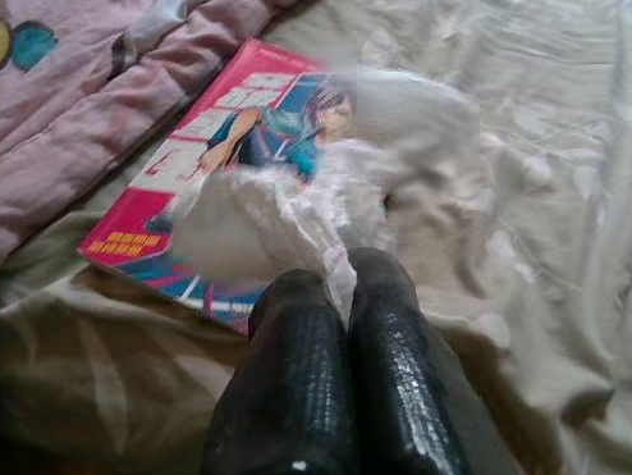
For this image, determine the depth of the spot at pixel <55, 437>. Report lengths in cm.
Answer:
I'd say 33.8 cm.
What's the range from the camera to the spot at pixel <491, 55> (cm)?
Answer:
I'd estimate 40.9 cm.
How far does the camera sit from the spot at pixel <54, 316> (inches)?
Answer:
Looks like 11.9 in.
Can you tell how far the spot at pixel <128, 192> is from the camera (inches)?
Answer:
The camera is 12.6 in from the spot at pixel <128, 192>.
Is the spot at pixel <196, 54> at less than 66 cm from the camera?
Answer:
yes
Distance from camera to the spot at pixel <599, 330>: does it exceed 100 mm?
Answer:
yes
